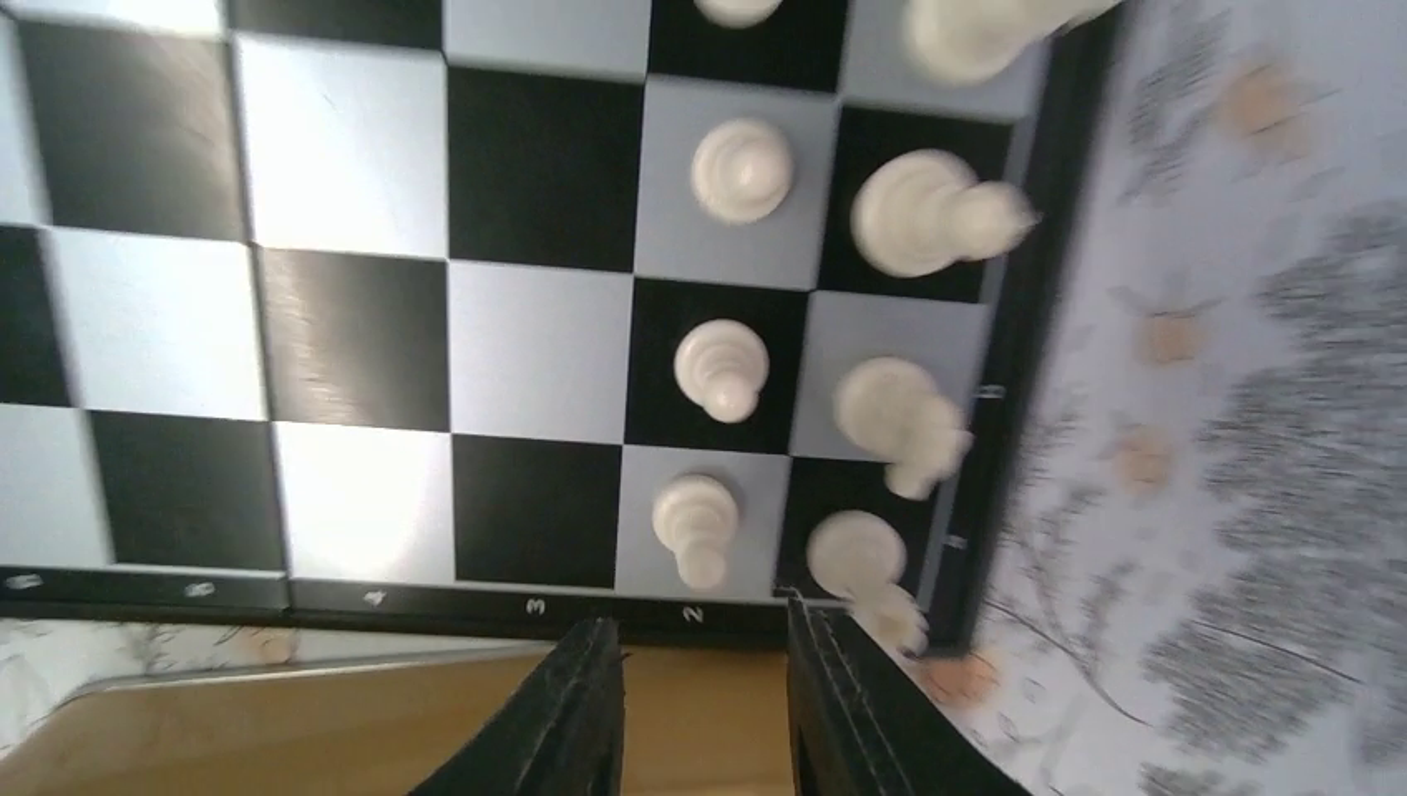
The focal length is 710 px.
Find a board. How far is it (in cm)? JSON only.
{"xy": [369, 261], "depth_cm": 12.0}
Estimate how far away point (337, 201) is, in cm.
11.7
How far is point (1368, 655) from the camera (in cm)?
18.0
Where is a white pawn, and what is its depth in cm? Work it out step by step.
Pixel: (720, 357)
Edges: (695, 404), (752, 332)
Size in the image = sqrt((752 - 695)**2 + (404 - 332)**2) = 92 px
Physical size ~ 1.6 cm
Depth = focal length * physical size / size in the image = 710 * 1.6 / 92 = 12.3 cm
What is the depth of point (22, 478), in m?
0.129
